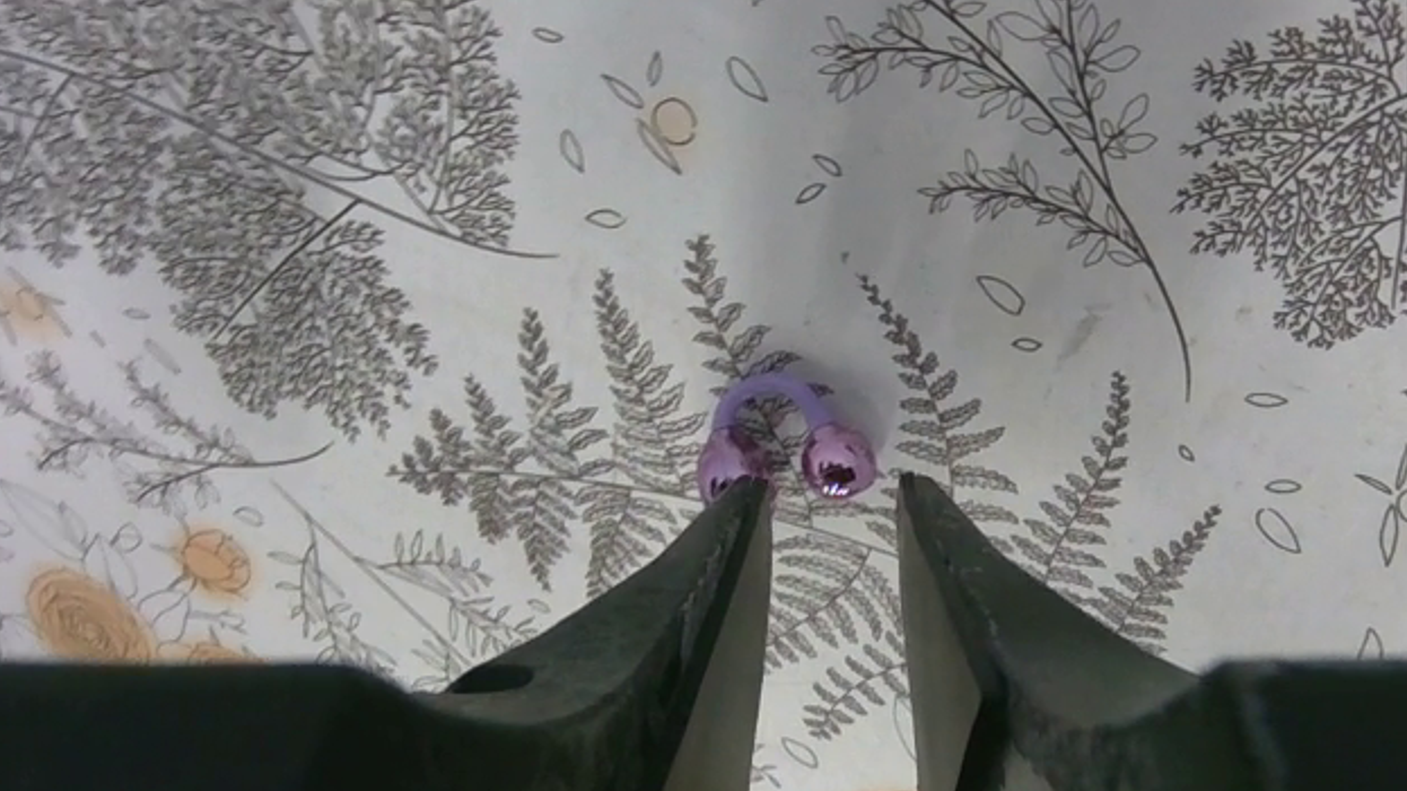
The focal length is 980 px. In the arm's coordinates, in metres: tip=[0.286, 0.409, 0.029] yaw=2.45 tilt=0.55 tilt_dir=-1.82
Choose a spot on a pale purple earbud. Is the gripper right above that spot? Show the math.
Pale purple earbud: at (839, 457)
Where the gripper would land: (859, 451)
Offset right in the image ≈ -0.003 m
Offset up in the image ≈ -0.001 m
Image right, in the arm's axes = (cos(yaw), sin(yaw)) = (cos(2.45), sin(2.45)) = (-0.770, 0.638)
Image up, in the arm's axes = (-sin(yaw), cos(yaw)) = (-0.638, -0.770)
Move = offset right × image right + offset up × image up = -0.003 × (-0.770, 0.638) + (-0.001) × (-0.638, -0.770) = (0.003, -0.001) m
Target = tip + move = (0.286, 0.409) + (0.003, -0.001) = (0.289, 0.408) m
Distance to move = √(0.003² + (-0.001)²) = 0.003 m
Lined up (within 0.02 m)? 0.003 < 0.02, so yes
